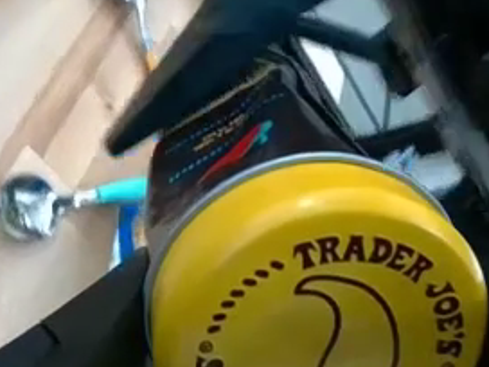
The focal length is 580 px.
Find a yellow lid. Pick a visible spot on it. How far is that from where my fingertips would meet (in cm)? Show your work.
Where the fingertips would meet: pixel (298, 271), depth ~ 11.0 cm
Yellow lid: pixel (320, 292), depth ~ 7.5 cm
Ahead = object depth - fingertip depth = 7.5 - 11.0 = -3.5 cm
Right of the fingertips ~ 0.0 cm
Down from the fingertips ~ -0.3 cm
Total distance = sqrt(ahead**2 + right**2 + down**2) = sqrt((-3.5)**2 + 0.0**2 + (-0.3)**2) = 3.5 cm
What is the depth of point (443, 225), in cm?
7.6
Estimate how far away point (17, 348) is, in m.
0.068
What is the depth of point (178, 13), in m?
0.520
